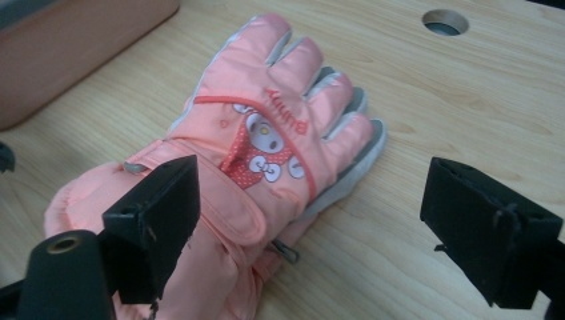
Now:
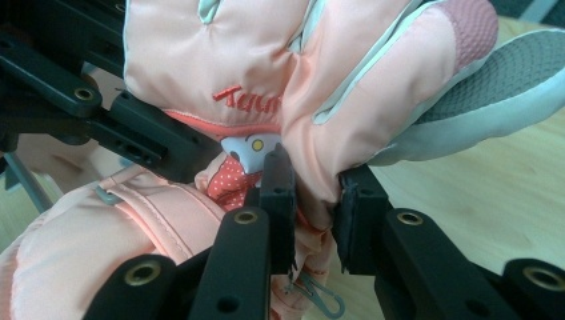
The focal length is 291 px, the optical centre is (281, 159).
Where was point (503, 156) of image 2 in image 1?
[349, 49]
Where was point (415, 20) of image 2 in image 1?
out of view
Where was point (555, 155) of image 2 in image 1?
[386, 48]
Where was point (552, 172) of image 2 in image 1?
[382, 59]
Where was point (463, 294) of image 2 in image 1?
on the gripper
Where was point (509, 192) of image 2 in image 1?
[350, 72]
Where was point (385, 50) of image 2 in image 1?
out of view
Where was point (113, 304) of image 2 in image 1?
on the gripper
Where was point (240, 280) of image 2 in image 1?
on the gripper
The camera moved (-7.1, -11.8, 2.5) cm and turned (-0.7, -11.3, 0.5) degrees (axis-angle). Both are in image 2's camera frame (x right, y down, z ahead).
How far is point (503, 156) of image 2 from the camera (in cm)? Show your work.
Match in image 1: (349, 49)
Lens distortion: small
Without the rotation = (349, 49) rotated by (0.7, 11.3, -0.5) degrees = (413, 36)
Shift in y = 36 − 156 = -120 px
Pixels from centre = 36 − 159 = -123 px
Depth = (focal length × move down − pixels from centre × move ahead) / shift = (291 × (-11.8) − (-123) × 2.5) / (-120) = (-3433.8 − (-307.5)) / (-120) = -3126.3 / (-120) = 26.1 cm
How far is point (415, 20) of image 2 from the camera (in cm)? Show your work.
Match in image 1: out of view, so can't triangulate
Estimated depth ≈ 7.2 cm
